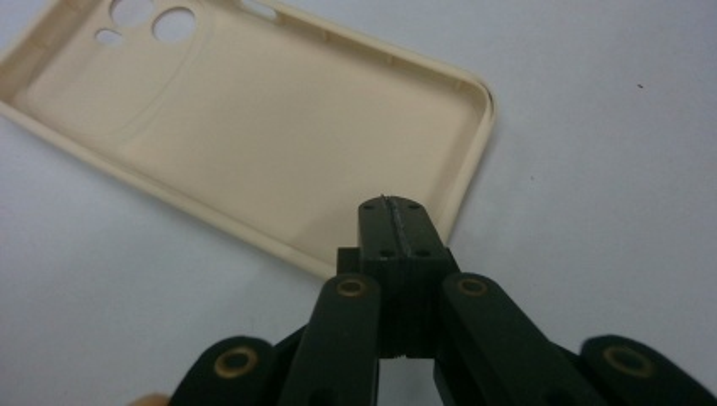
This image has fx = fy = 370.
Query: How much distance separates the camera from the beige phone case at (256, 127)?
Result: It's about 0.133 m away.
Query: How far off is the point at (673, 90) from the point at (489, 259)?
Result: About 0.101 m, straight-line.
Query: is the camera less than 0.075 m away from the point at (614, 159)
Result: No
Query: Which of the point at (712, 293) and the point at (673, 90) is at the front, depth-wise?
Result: Closer: the point at (712, 293)
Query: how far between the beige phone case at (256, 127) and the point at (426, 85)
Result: Looks like 0.065 m.
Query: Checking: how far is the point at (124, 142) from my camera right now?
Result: It's 0.132 m away.
